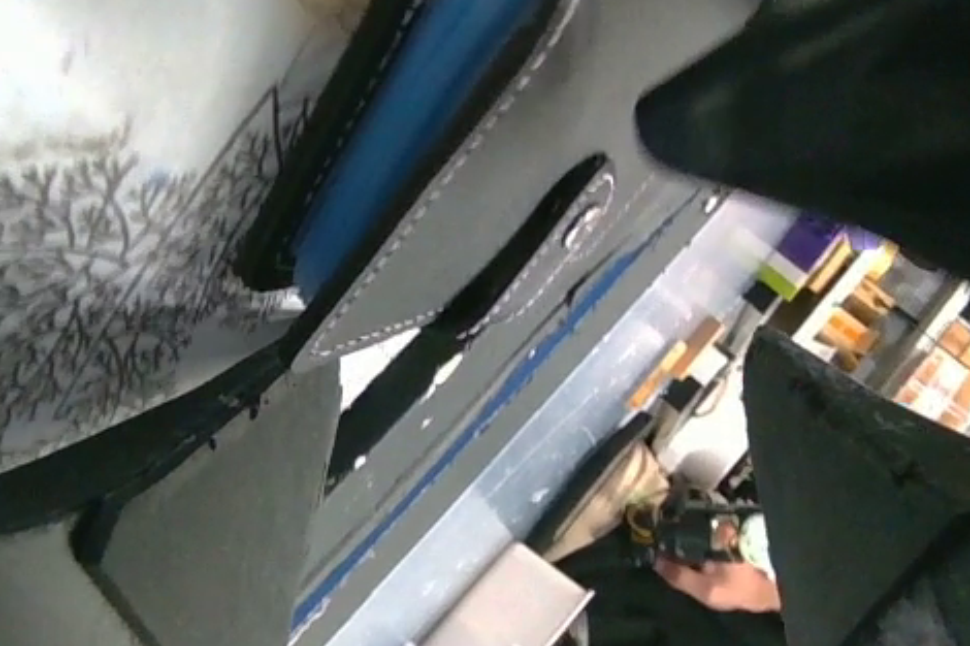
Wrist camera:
Please find the distance between the card holder located at 490,73 and the gripper's fingertips.
5.6 centimetres
